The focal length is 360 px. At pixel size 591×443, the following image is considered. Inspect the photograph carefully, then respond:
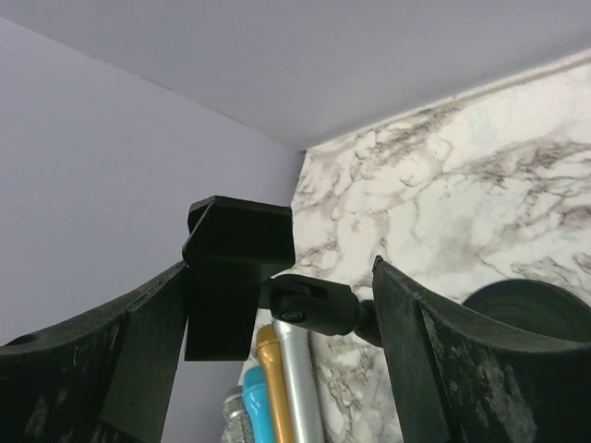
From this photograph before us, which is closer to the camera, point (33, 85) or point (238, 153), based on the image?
point (33, 85)

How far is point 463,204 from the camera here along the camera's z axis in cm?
33.1

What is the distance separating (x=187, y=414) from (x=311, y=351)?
0.954 ft

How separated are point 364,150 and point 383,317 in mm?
390

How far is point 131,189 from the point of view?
0.556m

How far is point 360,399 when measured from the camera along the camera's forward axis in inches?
14.20

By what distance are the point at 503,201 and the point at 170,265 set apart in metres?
0.480

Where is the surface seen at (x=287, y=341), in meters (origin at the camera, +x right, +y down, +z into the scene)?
(-0.012, 0.142, 0.439)

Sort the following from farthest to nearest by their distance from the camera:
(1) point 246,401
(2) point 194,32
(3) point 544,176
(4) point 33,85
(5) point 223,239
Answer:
(4) point 33,85
(1) point 246,401
(2) point 194,32
(3) point 544,176
(5) point 223,239

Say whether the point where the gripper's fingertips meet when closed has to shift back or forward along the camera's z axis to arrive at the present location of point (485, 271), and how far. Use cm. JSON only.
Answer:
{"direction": "forward", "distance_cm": 14.3}

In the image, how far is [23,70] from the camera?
0.492 m

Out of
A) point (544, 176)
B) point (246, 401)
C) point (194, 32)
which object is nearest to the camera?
point (544, 176)

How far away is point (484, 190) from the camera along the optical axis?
31.7cm

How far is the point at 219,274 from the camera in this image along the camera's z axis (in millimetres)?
133

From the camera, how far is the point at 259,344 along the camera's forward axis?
0.478 meters

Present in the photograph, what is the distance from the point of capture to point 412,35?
1.076ft

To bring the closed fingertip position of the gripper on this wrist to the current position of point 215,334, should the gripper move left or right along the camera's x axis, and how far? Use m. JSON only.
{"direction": "left", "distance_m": 0.027}

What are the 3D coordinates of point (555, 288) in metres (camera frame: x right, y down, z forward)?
(0.168, 0.042, 0.233)

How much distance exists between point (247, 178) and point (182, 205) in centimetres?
12.2

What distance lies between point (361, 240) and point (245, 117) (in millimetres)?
314

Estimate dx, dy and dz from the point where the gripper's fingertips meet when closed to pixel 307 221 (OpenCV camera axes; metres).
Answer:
(0.022, -0.022, 0.413)

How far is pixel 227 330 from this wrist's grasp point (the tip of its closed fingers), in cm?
3.2

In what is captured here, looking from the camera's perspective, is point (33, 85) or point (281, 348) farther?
point (33, 85)

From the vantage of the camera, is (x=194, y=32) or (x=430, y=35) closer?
(x=430, y=35)

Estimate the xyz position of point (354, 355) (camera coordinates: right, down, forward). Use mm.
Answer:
(60, 142, 387)

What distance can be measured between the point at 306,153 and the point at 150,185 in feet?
0.927

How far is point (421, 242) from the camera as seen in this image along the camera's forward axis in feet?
1.179
